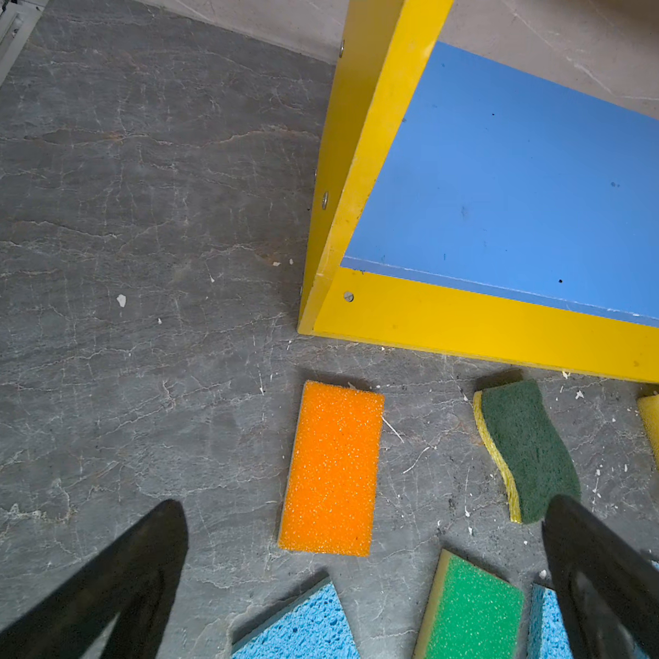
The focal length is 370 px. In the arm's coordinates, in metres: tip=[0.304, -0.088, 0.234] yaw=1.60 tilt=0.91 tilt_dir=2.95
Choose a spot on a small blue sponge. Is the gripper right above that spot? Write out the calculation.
Small blue sponge: at (307, 632)
Going straight down, the gripper lands at: (294, 500)
Gap right in the picture ≈ 0.016 m
Gap up in the picture ≈ -0.078 m
Picture right, in the arm's axes = (cos(yaw), sin(yaw)) = (cos(1.60), sin(1.60)) = (-0.029, 1.000)
Picture up, in the arm's axes = (-sin(yaw), cos(yaw)) = (-1.000, -0.029)
Move = gap right × picture right + gap up × picture up = 0.016 × (-0.029, 1.000) + (-0.078) × (-1.000, -0.029) = (0.078, 0.018) m
Goal = tip + move = (0.304, -0.088) + (0.078, 0.018) = (0.382, -0.070) m
Length of the move = √(0.078² + 0.018²) = 0.080 m
Lined up (within 0.02 m)? 0.080 ≥ 0.02, so no
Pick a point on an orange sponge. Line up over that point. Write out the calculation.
Orange sponge: at (329, 506)
Going straight down, the gripper lands at: (294, 500)
Gap right in the picture ≈ 0.027 m
Gap up in the picture ≈ -0.005 m
Picture right, in the arm's axes = (cos(yaw), sin(yaw)) = (cos(1.60), sin(1.60)) = (-0.029, 1.000)
Picture up, in the arm's axes = (-sin(yaw), cos(yaw)) = (-1.000, -0.029)
Move = gap right × picture right + gap up × picture up = 0.027 × (-0.029, 1.000) + (-0.005) × (-1.000, -0.029) = (0.004, 0.027) m
Goal = tip + move = (0.304, -0.088) + (0.004, 0.027) = (0.308, -0.061) m
Length of the move = √(0.004² + 0.027²) = 0.027 m
Lined up before moving (within 0.02 m)? 0.027 ≥ 0.02, so no
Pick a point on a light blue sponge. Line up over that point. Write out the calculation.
Light blue sponge: at (541, 627)
Going straight down, the gripper lands at: (294, 500)
Gap right in the picture ≈ 0.203 m
Gap up in the picture ≈ -0.091 m
Picture right, in the arm's axes = (cos(yaw), sin(yaw)) = (cos(1.60), sin(1.60)) = (-0.029, 1.000)
Picture up, in the arm's axes = (-sin(yaw), cos(yaw)) = (-1.000, -0.029)
Move = gap right × picture right + gap up × picture up = 0.203 × (-0.029, 1.000) + (-0.091) × (-1.000, -0.029) = (0.085, 0.206) m
Goal = tip + move = (0.304, -0.088) + (0.085, 0.206) = (0.389, 0.118) m
Length of the move = √(0.085² + 0.206²) = 0.223 m
Lined up before moving (within 0.02 m)? 0.223 ≥ 0.02, so no
